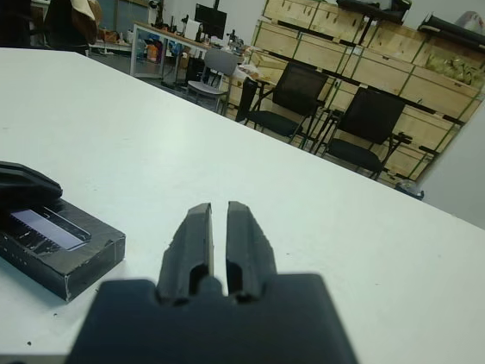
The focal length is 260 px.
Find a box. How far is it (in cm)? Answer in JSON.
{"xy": [55, 242], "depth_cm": 17.6}
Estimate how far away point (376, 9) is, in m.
2.313
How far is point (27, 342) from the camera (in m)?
0.143
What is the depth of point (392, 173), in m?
2.608
